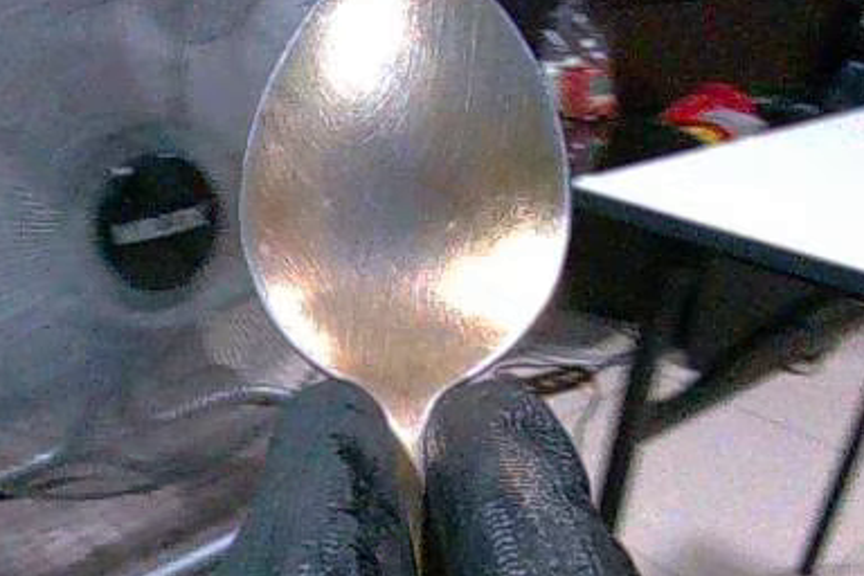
Looking at the spoon located at (403, 187), how wide is it?
(A) 0.129 meters
(B) 0.077 meters
(C) 0.216 meters
(D) 0.046 meters

(D) 0.046 meters

How far from the camera would you say the spoon located at (403, 187) is?
(A) 0.116 meters
(B) 0.226 meters

(A) 0.116 meters

